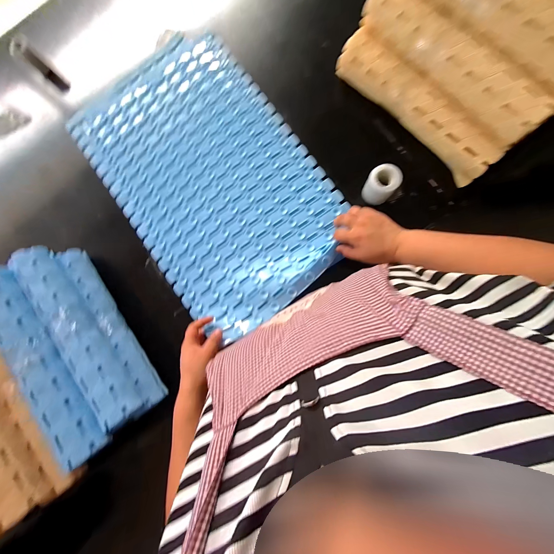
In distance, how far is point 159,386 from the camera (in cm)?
51.6

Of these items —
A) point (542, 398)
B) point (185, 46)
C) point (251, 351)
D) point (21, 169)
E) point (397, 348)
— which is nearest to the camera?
point (542, 398)

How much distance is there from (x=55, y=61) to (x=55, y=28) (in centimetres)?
8.1

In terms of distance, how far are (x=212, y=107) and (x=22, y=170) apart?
65.8cm

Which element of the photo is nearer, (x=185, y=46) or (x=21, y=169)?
(x=185, y=46)

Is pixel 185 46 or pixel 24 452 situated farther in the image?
pixel 185 46

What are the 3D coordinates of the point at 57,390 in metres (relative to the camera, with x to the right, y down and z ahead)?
(-0.391, 0.204, 0.425)

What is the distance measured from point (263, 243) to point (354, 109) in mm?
398

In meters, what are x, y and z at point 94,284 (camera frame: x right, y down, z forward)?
(-0.427, 0.017, 0.555)

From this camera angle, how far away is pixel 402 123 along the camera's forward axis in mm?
542

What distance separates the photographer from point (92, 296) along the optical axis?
530 mm

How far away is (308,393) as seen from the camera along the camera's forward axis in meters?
0.205

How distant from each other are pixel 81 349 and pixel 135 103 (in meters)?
0.619

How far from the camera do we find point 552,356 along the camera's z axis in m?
0.146

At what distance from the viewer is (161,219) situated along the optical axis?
0.578 meters

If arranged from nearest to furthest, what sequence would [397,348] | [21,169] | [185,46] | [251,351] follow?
[397,348], [251,351], [185,46], [21,169]

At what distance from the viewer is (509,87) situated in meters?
0.411

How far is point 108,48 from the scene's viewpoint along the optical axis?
791 mm

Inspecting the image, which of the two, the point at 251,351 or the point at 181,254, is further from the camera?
the point at 181,254

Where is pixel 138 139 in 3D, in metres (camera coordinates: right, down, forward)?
(-0.357, -0.354, 0.612)

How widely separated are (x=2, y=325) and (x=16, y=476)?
25.2cm

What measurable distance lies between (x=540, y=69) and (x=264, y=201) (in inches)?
20.72

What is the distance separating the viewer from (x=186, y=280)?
0.550m
